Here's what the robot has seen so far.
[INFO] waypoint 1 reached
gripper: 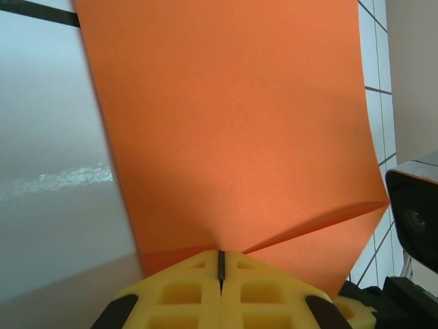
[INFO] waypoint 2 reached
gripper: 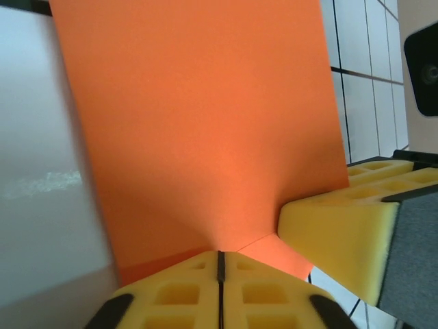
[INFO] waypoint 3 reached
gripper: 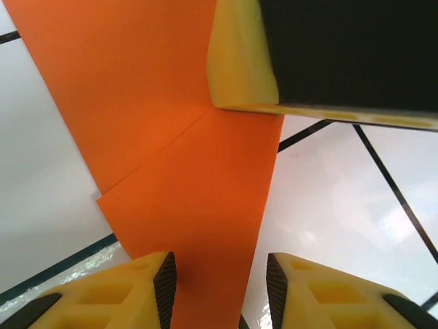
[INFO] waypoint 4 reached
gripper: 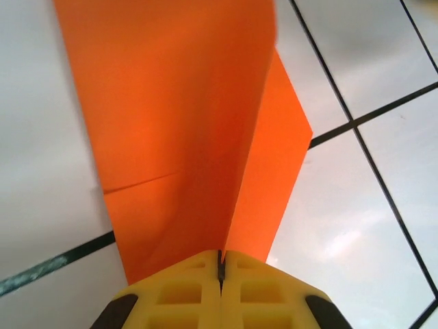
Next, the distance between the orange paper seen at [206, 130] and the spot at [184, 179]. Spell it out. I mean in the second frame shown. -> Two centimetres
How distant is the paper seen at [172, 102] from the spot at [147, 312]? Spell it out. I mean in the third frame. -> Nine centimetres
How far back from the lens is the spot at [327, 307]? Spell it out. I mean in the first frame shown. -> Six centimetres
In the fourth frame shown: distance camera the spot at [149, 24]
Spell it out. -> Eleven centimetres
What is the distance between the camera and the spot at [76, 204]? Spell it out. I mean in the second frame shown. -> Seven centimetres
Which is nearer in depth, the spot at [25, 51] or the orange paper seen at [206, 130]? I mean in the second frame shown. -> The spot at [25, 51]
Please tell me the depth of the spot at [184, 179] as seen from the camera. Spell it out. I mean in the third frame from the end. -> Nine centimetres
